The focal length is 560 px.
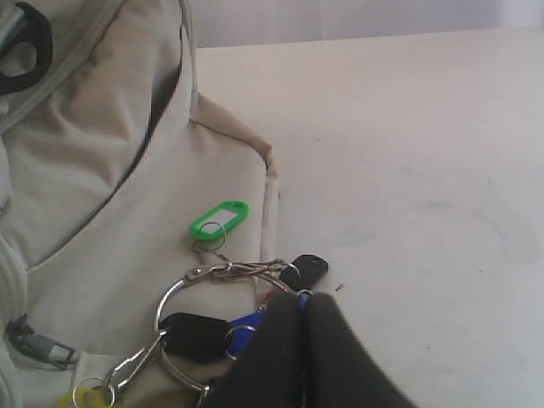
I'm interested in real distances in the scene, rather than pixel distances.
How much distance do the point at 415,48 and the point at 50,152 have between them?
0.510 meters

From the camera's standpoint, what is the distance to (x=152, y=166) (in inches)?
12.18

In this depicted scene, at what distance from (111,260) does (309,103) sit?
32.2cm

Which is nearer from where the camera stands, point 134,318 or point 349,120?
point 134,318

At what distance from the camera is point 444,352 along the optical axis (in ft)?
1.030

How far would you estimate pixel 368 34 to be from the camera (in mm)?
764

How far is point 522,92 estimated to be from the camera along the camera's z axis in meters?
0.550

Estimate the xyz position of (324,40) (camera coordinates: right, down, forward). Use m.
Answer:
(0.066, -0.209, 0.711)

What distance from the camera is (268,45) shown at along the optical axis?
28.26 inches

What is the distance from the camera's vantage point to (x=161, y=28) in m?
0.299

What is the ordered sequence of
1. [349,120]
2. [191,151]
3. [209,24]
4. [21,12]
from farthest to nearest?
[209,24] > [349,120] > [191,151] > [21,12]

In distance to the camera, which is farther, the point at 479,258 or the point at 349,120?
the point at 349,120

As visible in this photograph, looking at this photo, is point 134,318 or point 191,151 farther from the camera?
point 191,151

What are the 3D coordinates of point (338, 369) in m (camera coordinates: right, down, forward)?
(0.010, 0.025, 0.086)

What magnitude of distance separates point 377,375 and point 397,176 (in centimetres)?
38.0

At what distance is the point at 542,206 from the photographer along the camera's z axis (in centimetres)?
40.6

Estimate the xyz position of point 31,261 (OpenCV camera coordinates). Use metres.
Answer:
(-0.104, 0.025, 0.252)

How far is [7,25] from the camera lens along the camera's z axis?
25.9 centimetres

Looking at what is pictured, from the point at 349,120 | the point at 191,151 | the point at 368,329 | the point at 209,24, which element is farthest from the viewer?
the point at 209,24

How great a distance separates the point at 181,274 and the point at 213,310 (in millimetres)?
36

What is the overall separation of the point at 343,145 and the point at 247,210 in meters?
0.153

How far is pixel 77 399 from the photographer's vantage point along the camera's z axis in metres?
0.263

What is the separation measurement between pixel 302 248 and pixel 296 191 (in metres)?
0.069
